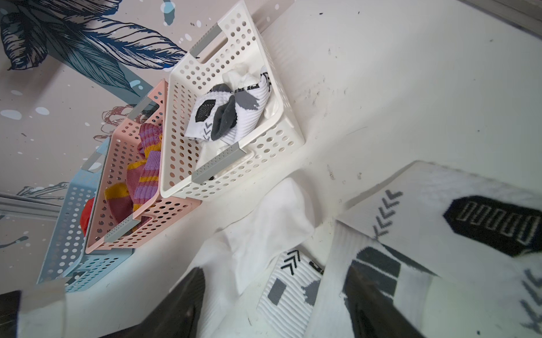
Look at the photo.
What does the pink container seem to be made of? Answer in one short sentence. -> It seems to be made of plastic.
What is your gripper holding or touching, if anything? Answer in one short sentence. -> The dark gripper fingers seem to be touching or right over the white and grey fabric, but I can't tell whether they are gripping it.
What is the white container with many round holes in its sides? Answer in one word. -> Basket
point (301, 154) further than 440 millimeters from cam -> No.
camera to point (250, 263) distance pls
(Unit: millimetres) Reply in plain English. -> Point (250, 263) has a depth from the camera of 256 millimeters.
